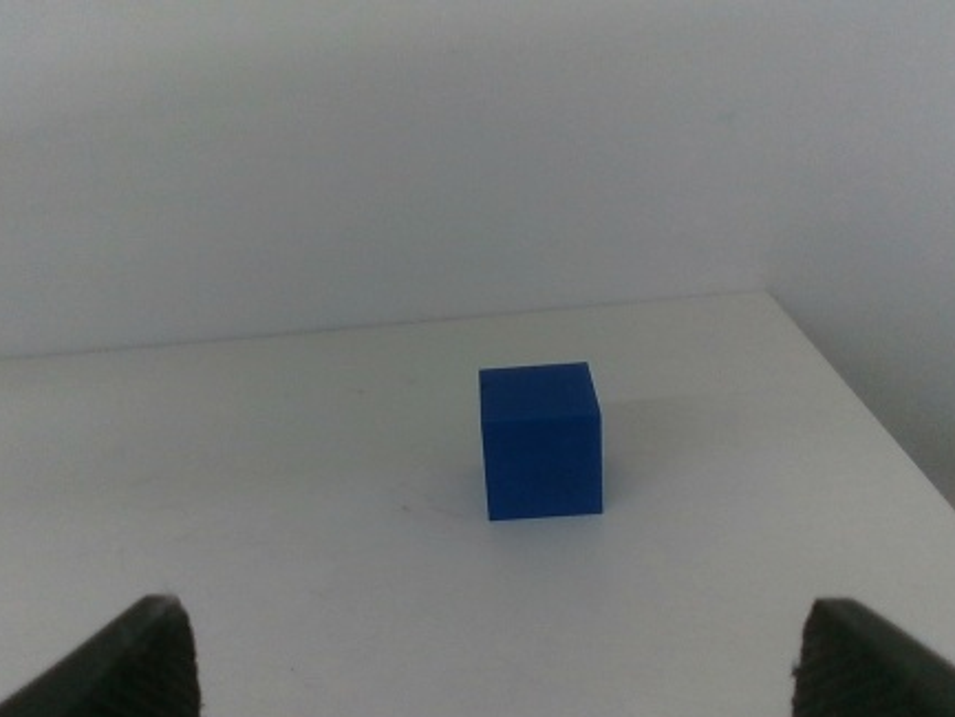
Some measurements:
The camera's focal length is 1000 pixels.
To grasp the blue cube, what opening width is needed? Give it in millimeters. Number only.
50

